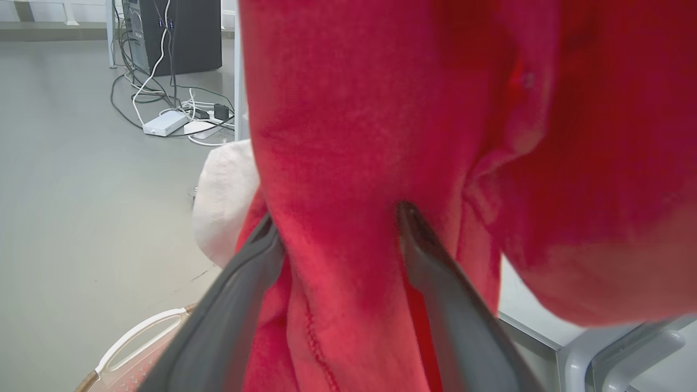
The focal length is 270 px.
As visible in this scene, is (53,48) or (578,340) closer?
(578,340)

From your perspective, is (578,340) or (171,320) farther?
(578,340)

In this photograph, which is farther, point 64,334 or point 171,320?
point 64,334

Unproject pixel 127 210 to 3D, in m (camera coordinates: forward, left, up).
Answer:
(0.716, 0.599, -0.048)

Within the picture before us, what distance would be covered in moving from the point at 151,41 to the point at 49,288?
1.435 m

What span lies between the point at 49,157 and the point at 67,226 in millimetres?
383

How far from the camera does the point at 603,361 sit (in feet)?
1.680

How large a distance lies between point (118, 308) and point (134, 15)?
1.576 meters

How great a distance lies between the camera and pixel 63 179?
0.757 metres

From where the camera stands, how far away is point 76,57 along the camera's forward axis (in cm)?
157.4

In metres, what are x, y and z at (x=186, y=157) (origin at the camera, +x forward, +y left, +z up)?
(0.970, 0.585, 0.132)

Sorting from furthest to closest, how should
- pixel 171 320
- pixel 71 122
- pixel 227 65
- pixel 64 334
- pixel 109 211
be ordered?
pixel 227 65, pixel 71 122, pixel 109 211, pixel 64 334, pixel 171 320

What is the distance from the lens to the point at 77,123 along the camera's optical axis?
1.004m

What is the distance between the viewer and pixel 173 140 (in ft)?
3.411

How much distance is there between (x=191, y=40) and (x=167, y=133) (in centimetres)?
102.7

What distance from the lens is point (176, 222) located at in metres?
0.716

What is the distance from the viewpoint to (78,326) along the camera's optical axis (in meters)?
0.472

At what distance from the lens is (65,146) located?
87.6 cm

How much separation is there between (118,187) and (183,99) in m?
0.715

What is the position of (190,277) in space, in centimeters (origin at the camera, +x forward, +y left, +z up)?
(59.9, 35.3, -19.2)

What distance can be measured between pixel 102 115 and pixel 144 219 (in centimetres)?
73.6

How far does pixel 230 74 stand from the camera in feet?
6.362

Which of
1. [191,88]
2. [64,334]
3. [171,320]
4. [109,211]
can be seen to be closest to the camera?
[171,320]
